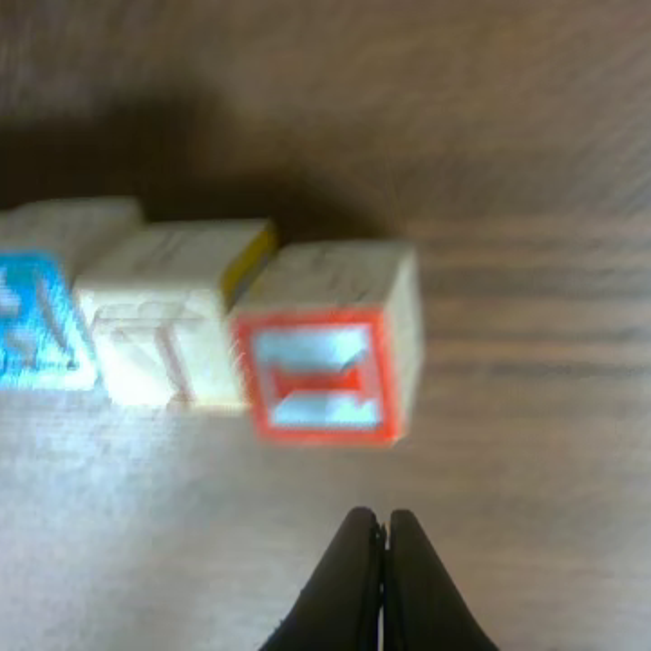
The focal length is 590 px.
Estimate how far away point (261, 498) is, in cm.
17.4
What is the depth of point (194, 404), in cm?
11.9
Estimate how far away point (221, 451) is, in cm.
16.7
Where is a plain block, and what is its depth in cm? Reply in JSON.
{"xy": [160, 290], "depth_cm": 10.7}
